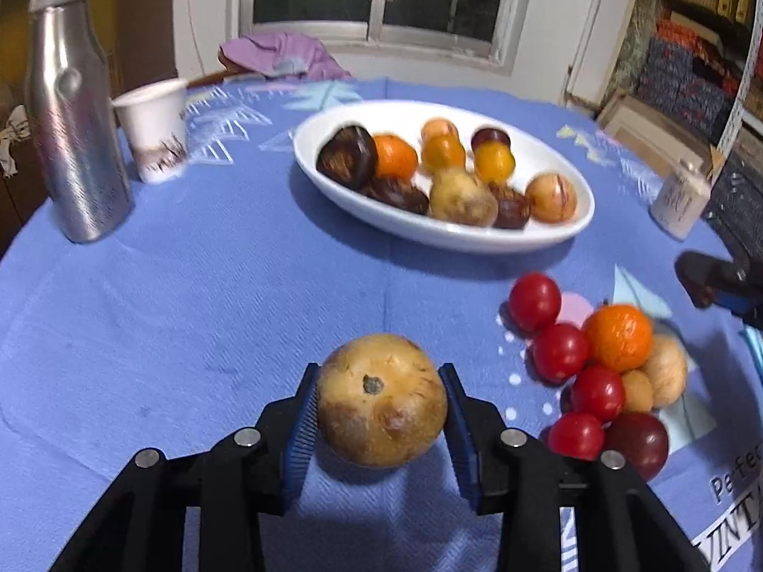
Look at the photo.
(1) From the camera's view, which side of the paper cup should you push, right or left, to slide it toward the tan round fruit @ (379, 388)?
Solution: Left.
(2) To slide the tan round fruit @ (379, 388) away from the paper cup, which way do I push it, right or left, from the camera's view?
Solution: Right.
